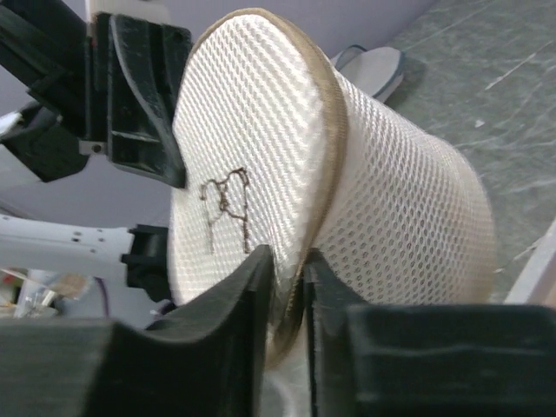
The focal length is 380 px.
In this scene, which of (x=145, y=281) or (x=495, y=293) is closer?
(x=495, y=293)

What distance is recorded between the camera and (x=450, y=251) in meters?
0.167

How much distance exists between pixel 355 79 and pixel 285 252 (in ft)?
1.986

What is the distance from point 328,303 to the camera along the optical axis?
84 millimetres

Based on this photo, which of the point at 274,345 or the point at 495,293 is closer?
the point at 274,345

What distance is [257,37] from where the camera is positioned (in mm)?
154

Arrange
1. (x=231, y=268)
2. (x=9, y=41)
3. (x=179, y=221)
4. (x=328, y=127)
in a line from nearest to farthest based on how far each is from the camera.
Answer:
(x=328, y=127)
(x=231, y=268)
(x=179, y=221)
(x=9, y=41)

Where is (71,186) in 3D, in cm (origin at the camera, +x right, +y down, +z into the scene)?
(-40.2, -4.3, 76.1)

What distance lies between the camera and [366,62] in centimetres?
67.0

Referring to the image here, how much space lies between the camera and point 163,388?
0.045 m

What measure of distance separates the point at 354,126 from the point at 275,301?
72 millimetres

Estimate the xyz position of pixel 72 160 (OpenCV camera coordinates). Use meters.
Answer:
(-0.192, -0.045, 0.365)

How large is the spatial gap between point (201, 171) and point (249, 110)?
0.057m

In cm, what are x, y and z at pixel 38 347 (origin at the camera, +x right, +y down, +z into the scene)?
(-2.1, 1.2, 3.4)

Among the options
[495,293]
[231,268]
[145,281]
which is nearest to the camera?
[231,268]

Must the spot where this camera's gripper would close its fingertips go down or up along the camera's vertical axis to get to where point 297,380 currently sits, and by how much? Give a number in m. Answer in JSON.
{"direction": "down", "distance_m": 0.182}

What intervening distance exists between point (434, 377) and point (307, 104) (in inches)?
4.48

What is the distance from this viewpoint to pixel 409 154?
0.163 m

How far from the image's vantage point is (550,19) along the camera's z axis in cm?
51.1

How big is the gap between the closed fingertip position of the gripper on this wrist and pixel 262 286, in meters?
0.040

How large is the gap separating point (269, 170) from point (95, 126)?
18.3 centimetres

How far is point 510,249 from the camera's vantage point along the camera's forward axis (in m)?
0.372

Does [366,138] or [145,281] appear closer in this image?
[366,138]

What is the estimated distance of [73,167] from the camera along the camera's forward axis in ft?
1.220

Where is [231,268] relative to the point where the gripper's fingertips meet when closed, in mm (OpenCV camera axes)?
(-26, 10, 30)

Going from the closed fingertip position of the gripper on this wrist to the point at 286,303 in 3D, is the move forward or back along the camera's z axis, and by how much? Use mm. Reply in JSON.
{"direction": "back", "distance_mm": 20}

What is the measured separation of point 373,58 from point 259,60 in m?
0.572
